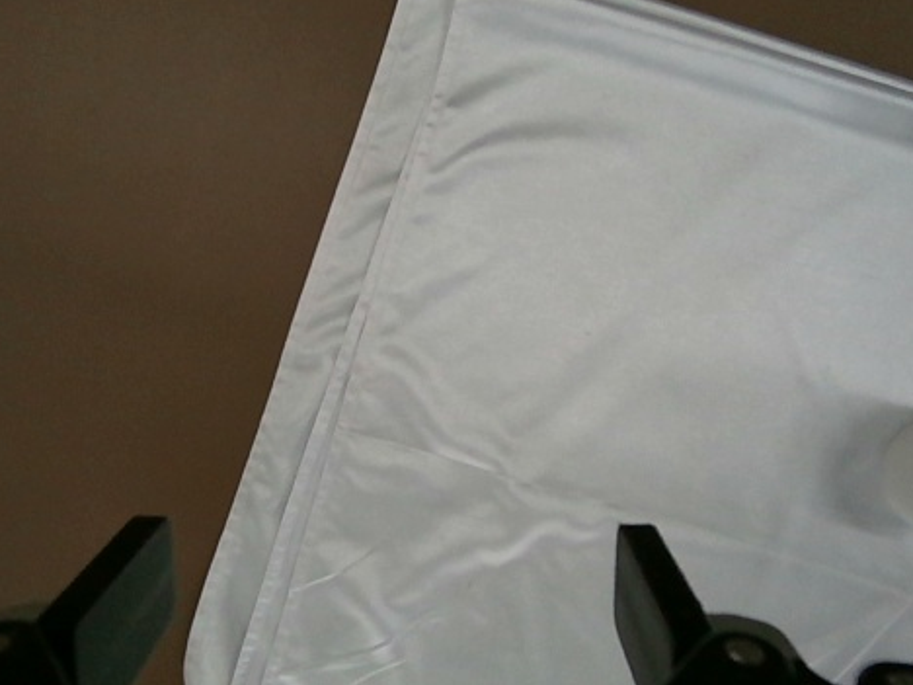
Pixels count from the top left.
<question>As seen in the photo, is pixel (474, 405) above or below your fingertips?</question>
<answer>above</answer>
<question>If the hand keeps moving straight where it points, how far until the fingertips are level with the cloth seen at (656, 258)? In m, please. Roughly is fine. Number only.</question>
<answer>0.39</answer>
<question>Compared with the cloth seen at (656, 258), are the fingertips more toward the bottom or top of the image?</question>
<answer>bottom</answer>
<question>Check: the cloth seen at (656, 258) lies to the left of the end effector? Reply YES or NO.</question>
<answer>NO</answer>
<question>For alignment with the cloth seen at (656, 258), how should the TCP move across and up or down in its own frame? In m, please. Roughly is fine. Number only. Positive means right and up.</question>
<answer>(0.17, 0.04)</answer>
